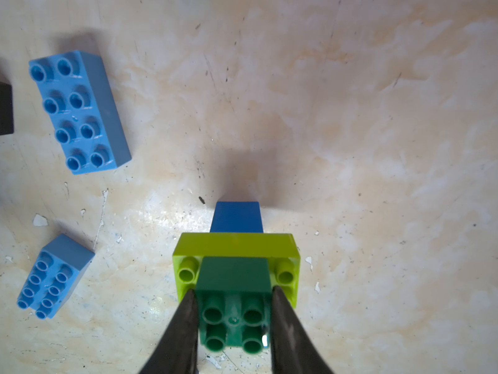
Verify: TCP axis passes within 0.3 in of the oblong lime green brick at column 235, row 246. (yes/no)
No.

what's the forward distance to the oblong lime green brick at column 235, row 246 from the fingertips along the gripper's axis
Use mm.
12 mm.

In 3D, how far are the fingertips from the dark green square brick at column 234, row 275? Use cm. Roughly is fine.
2 cm.

